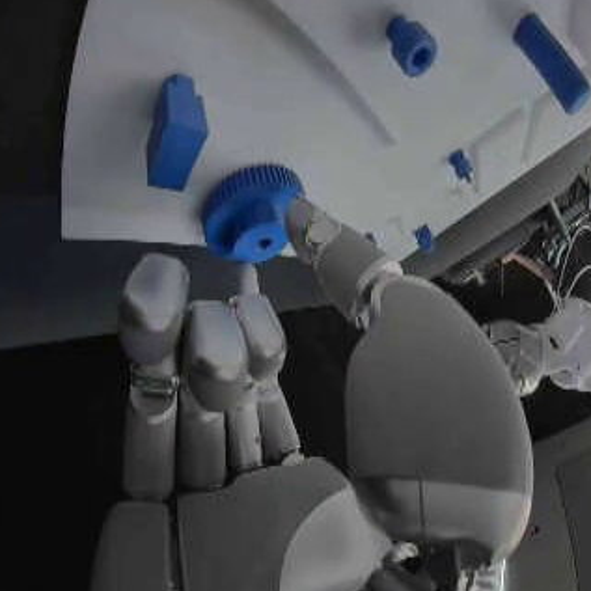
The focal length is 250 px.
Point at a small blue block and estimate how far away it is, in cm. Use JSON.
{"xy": [174, 133], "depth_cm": 5.6}
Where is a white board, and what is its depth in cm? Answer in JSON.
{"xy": [424, 166], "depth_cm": 16.5}
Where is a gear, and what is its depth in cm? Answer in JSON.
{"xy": [252, 215], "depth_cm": 11.8}
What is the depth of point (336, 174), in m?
0.143
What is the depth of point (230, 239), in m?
0.131
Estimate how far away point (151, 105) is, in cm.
6.6
